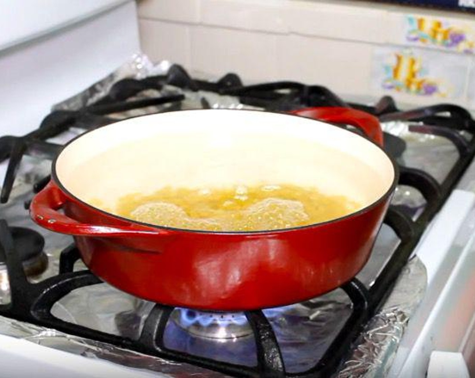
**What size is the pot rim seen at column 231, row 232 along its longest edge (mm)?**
About 265 millimeters

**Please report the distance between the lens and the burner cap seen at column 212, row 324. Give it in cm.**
About 94.2 centimeters

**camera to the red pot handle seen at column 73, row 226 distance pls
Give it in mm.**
About 844 millimeters

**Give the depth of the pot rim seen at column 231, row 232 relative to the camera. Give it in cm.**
About 84.0 centimeters

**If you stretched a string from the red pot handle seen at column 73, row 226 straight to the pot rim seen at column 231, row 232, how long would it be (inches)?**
About 4.5 inches

